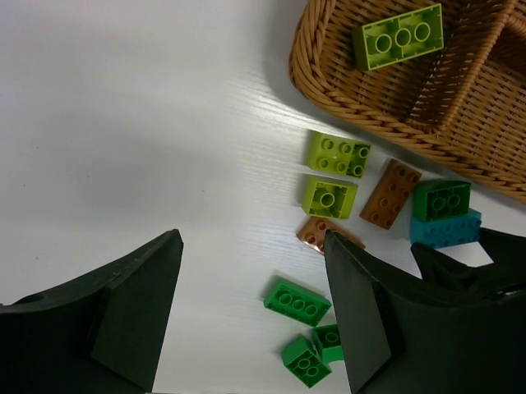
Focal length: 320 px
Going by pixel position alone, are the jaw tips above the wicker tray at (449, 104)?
No.

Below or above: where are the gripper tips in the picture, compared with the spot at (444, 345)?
The gripper tips appear above the spot at (444, 345) in the picture.

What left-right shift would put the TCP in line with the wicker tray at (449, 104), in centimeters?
14.2 cm to the right, roughly.

